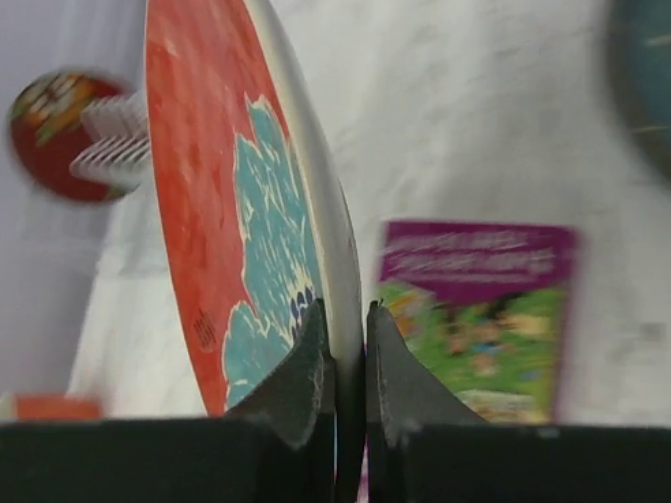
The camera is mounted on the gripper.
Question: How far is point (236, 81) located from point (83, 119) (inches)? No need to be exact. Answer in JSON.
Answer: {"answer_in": 21}

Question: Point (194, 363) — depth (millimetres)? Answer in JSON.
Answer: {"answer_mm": 290}

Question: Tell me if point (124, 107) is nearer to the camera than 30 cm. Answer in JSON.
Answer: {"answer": false}

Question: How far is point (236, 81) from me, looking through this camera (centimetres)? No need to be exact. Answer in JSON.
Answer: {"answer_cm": 18}

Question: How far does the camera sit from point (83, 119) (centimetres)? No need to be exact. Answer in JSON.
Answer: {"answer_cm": 63}

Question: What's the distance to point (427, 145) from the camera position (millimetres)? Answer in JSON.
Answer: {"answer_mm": 388}

